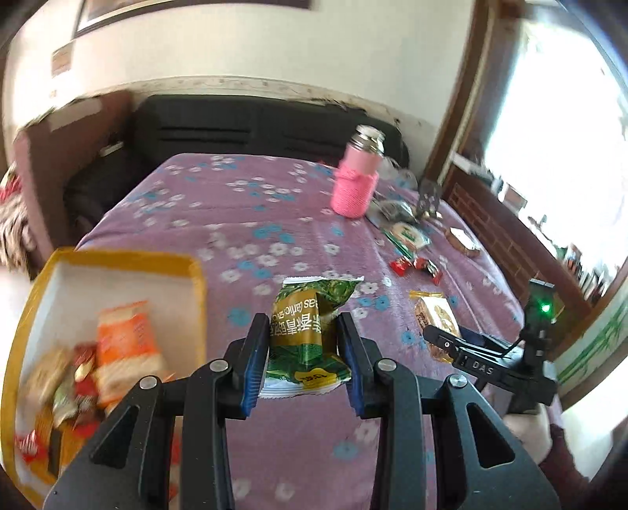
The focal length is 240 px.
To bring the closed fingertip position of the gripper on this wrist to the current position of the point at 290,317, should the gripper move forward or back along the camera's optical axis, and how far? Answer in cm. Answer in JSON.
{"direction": "back", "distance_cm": 2.8}

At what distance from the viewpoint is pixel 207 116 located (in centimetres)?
120.6

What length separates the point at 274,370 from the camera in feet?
0.300

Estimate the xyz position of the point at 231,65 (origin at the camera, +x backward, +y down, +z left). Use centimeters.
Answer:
(-117.1, -126.5, 46.7)

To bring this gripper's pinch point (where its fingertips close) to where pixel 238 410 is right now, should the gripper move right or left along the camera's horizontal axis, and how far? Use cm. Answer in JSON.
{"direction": "left", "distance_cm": 1.9}

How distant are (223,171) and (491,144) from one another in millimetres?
1636

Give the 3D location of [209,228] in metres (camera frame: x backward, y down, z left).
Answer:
(-0.338, -0.042, 0.138)

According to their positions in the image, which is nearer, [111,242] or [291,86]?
[111,242]

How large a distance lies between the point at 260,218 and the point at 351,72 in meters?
1.528

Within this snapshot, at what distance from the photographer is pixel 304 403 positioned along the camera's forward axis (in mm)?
208

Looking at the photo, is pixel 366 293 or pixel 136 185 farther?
pixel 136 185

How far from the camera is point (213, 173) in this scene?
0.531 meters

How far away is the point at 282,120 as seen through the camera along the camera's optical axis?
1.297m

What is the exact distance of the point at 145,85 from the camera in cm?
110.4

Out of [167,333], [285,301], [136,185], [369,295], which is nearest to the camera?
[285,301]

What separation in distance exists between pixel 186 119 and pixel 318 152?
859 mm

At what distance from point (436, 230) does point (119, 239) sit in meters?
0.665

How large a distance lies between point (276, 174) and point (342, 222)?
222mm

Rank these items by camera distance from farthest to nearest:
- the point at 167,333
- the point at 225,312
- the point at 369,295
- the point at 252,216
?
the point at 252,216 > the point at 369,295 > the point at 225,312 > the point at 167,333

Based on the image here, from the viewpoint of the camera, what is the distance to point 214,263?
0.322 metres

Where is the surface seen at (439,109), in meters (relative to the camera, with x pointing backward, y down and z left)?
(-1.439, -1.187, -1.102)

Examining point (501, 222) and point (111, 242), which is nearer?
point (111, 242)

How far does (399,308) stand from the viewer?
330 millimetres

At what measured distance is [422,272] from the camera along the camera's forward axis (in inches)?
15.98

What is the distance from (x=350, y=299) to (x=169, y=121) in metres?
1.506

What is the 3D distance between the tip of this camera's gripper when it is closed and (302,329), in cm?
3.6

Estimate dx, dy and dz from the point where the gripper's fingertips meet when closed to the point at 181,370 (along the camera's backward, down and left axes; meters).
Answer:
(-0.068, 0.077, 0.119)
